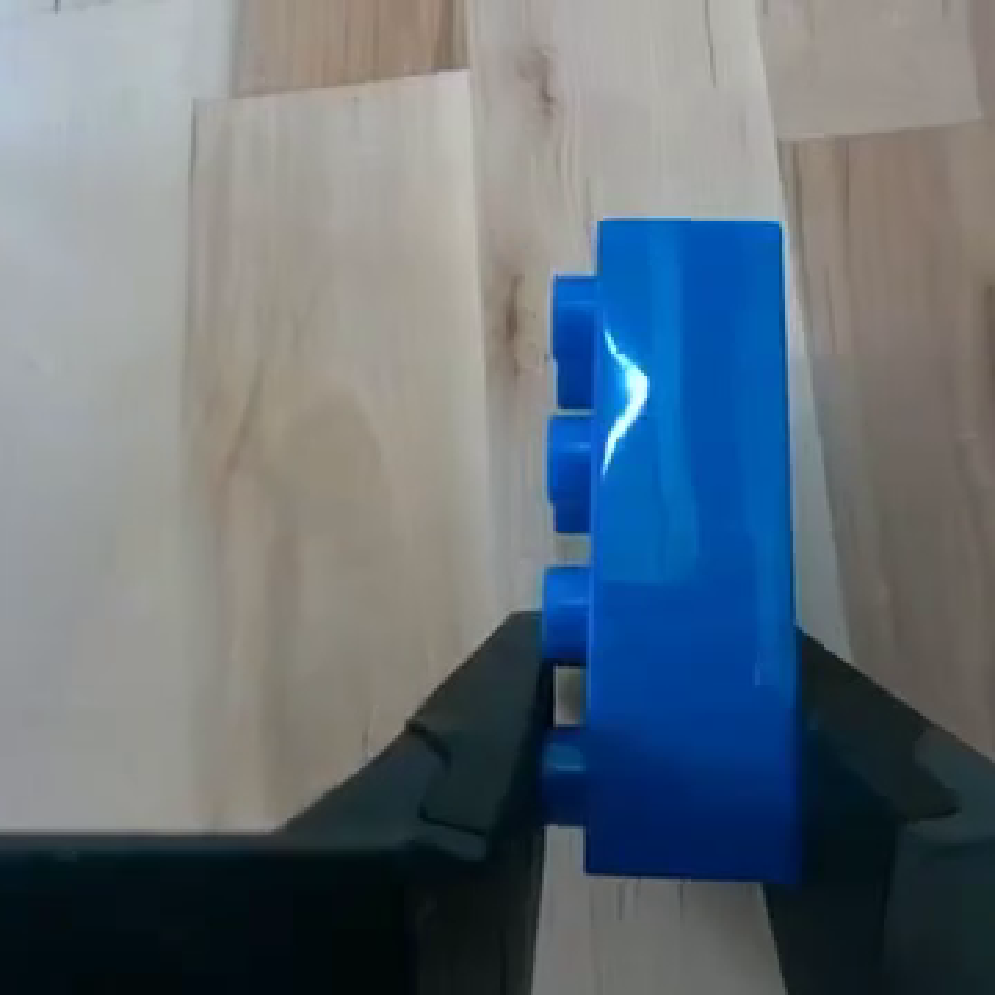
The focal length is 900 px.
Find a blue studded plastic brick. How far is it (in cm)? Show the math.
Location: (673, 775)
Opposite edges: (670, 222), (670, 874)
Apparent size = 874 - 222 = 652 px
True size ≈ 6.2 cm
Distance from the camera = focal length × true size / apparent size = 900 × 6.2 / 652 = 8.6 cm
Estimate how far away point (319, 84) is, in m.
0.138
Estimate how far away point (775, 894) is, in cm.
8.7
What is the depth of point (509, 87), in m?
0.135
